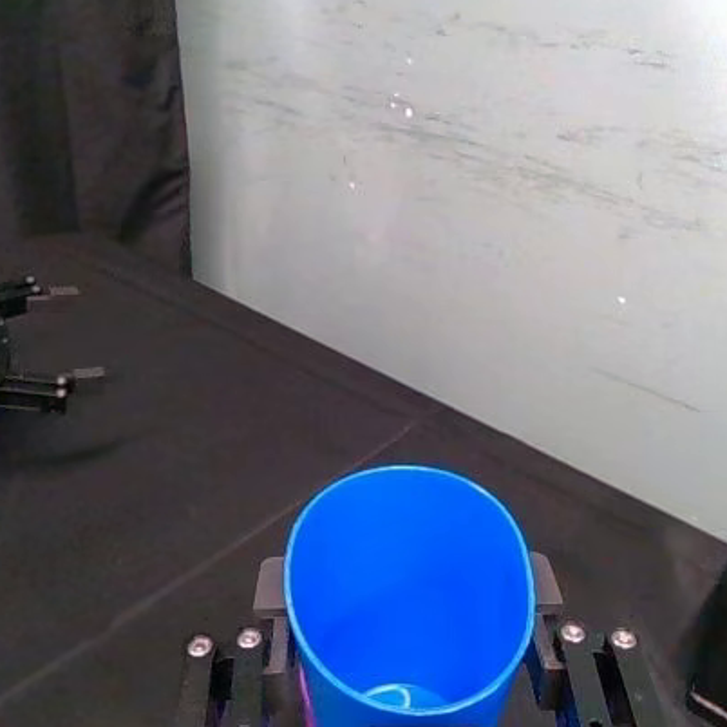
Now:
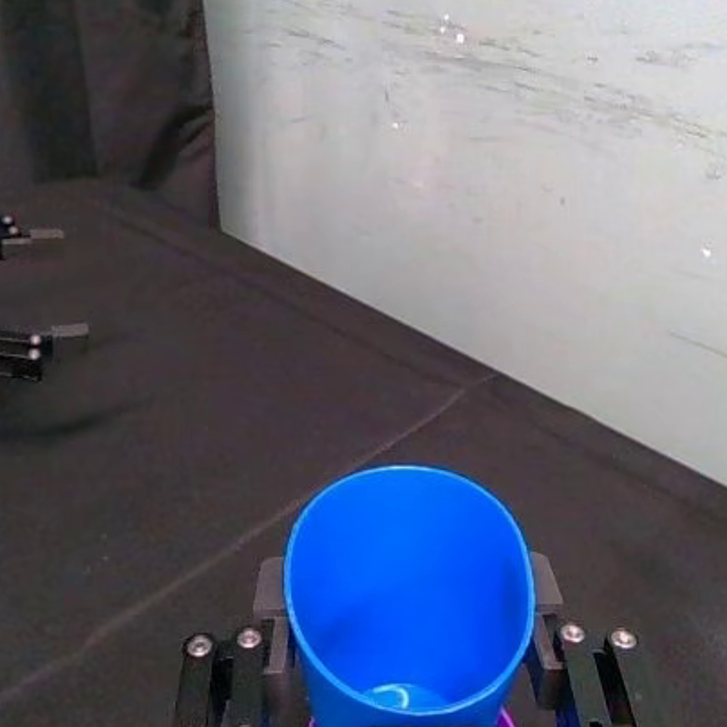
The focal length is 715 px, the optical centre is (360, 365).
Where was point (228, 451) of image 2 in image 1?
[216, 473]
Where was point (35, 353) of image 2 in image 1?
[61, 392]
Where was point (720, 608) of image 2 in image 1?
[619, 589]
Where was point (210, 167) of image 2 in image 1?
[184, 223]
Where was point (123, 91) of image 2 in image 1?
[105, 154]
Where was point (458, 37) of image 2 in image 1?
[407, 111]
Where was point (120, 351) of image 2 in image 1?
[116, 391]
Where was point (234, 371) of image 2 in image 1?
[217, 407]
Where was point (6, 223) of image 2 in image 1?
[29, 282]
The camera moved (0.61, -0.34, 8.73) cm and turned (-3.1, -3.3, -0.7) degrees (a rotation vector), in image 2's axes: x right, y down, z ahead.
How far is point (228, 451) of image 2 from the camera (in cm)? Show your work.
Match in image 1: (216, 473)
Lens distortion: small
With the camera's turn undone = (216, 473) rotated by (3.1, 3.3, 0.7) degrees = (258, 431)
Disparity in x = 258 - 228 = 30 px
Pixels from centre = 258 - 360 = -102 px
Depth = (focal length × move right - pixels from centre × move ahead) / disparity = (715 × 0.61 - (-102) × 8.73) / 30 = (436.15 - (-890.46)) / 30 = 1326.61 / 30 = 44.2 cm
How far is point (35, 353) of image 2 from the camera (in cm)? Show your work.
Match in image 1: (61, 392)
Lens distortion: small
With the camera's turn undone = (61, 392) rotated by (3.1, 3.3, 0.7) degrees = (108, 350)
Disparity in x = 108 - 35 = 73 px
Pixels from centre = 108 - 360 = -252 px
Depth = (focal length × move right - pixels from centre × move ahead) / disparity = (715 × 0.61 - (-252) × 8.73) / 73 = (436.15 - (-2199.96)) / 73 = 2636.11 / 73 = 36.1 cm
